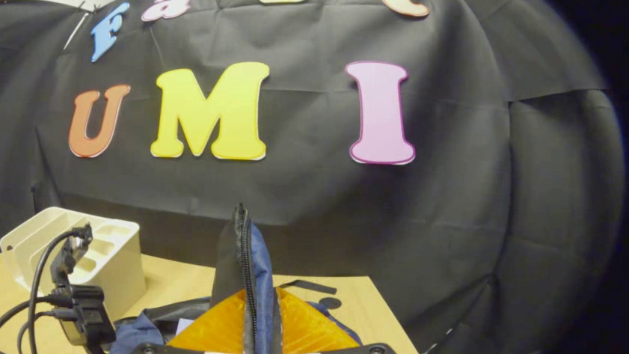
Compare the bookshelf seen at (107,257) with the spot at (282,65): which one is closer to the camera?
the bookshelf seen at (107,257)
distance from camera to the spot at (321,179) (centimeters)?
58.7 cm
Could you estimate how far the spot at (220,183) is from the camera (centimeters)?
59.6 cm
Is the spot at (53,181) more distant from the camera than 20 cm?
yep
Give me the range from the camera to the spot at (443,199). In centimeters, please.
58.5 cm
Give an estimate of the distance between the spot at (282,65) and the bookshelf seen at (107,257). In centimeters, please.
65.0 cm
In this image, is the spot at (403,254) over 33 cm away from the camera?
yep
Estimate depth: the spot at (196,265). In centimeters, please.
61.1 cm
